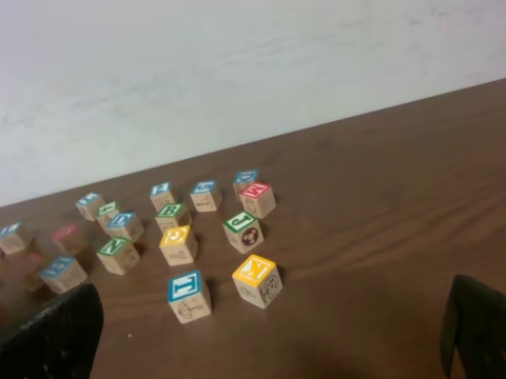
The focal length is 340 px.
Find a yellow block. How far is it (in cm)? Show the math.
Pixel: (257, 278)
Endpoints: (241, 263), (275, 297)
Size in pixels = sqrt((275 - 241)**2 + (297 - 263)**2) = 48 px
Actual size ~ 4.2 cm
Depth = focal length * actual size / size in pixels = 340 * 4.2 / 48 = 29.8 cm
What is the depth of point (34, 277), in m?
0.402
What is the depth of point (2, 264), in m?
0.471
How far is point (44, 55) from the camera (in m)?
0.530
